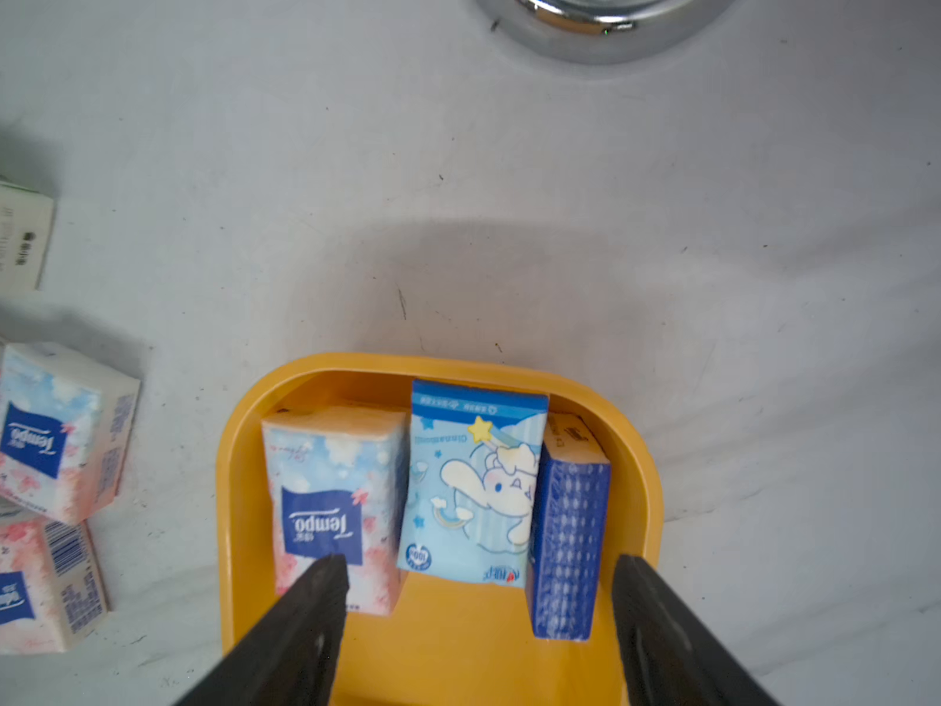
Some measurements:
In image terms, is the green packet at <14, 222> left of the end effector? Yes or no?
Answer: Yes
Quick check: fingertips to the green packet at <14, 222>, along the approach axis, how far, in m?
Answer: 0.129m
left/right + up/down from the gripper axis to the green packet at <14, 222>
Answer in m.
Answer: Left by 0.223m, up by 0.056m
